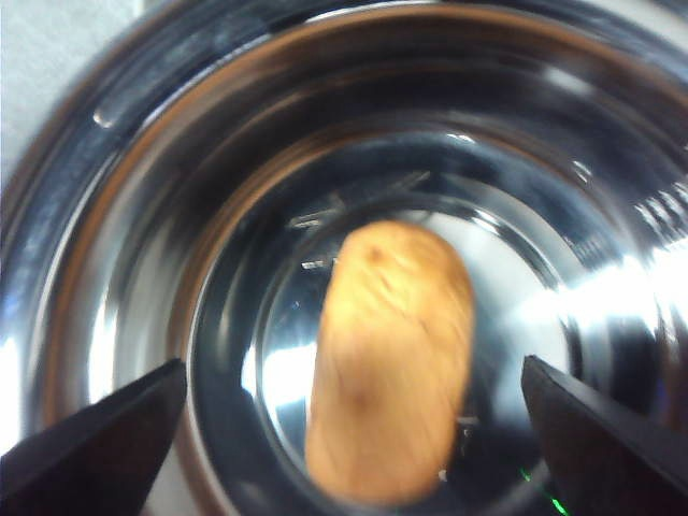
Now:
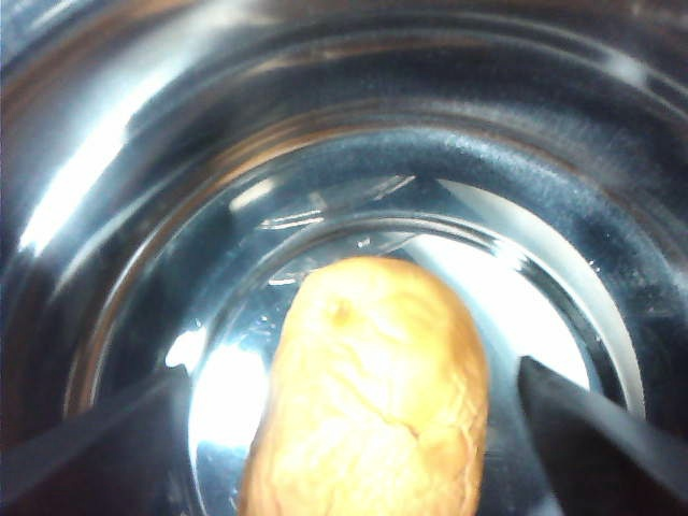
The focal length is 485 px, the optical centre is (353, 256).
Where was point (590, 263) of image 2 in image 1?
[552, 229]
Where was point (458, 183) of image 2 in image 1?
[455, 172]
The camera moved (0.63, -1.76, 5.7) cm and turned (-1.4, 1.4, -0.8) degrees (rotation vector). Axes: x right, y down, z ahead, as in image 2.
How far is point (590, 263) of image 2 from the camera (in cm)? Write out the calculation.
Match in image 1: (552, 229)
Lens distortion: small
Corrected for the turn = (552, 229) rotated by (1.4, -1.4, 0.8) degrees = (539, 220)
Parallax in x = 539 - 590 = -51 px
Pixels from centre = 539 - 353 = 186 px
Depth = (focal length * move right - pixels from centre * move ahead) / parallax = (485 * 0.63 - 186 * 5.7) / (-51) = (305.55 - 1060.2) / (-51) = -754.65 / (-51) = 14.8 cm
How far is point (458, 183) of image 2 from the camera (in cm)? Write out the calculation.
Match in image 1: (455, 172)
Lens distortion: small
Corrected for the turn = (455, 172) rotated by (1.4, -1.4, 0.8) degrees = (444, 162)
Parallax in y = 162 - 183 = -21 px
Pixels from centre = 162 - 256 = -94 px
Depth = (focal length * move down - pixels from centre * move ahead) / parallax = (485 * (-1.76) - (-94) * 5.7) / (-21) = (-853.6 - (-535.8)) / (-21) = -317.8 / (-21) = 15.1 cm
